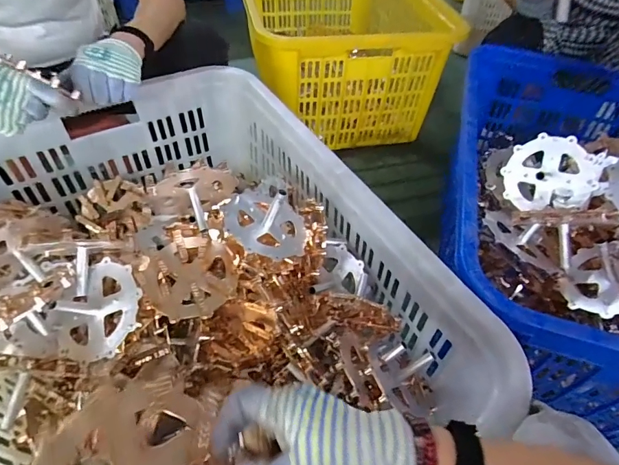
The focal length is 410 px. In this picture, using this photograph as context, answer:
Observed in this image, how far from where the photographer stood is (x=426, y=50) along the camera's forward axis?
100.9cm

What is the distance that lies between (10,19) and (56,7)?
8.2cm

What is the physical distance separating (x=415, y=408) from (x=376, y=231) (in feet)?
0.834

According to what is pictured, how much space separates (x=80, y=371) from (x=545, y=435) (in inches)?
21.14

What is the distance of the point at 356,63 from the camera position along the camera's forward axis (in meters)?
1.013

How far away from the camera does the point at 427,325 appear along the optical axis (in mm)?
582

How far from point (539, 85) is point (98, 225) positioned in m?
1.054

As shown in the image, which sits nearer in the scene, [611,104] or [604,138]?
[604,138]

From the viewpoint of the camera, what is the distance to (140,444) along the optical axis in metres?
0.308

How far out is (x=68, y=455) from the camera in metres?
0.286

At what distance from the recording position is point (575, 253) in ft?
1.933

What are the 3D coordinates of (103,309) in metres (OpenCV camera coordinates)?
(-0.271, 0.101, 0.564)

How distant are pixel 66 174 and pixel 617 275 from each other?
930mm

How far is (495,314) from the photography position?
495mm

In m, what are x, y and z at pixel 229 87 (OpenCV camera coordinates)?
(-0.160, -0.293, 0.816)

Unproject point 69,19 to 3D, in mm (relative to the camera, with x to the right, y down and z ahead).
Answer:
(-505, -452, 874)

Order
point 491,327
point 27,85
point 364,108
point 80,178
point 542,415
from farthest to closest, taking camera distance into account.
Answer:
point 364,108, point 80,178, point 27,85, point 491,327, point 542,415

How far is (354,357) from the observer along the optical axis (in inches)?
23.97

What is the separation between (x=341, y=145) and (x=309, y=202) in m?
0.615

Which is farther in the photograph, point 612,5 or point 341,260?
point 612,5

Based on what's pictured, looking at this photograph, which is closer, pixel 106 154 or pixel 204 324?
pixel 204 324

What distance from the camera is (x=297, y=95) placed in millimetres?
1053

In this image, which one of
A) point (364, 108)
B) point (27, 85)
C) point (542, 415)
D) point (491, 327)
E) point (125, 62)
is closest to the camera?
point (542, 415)
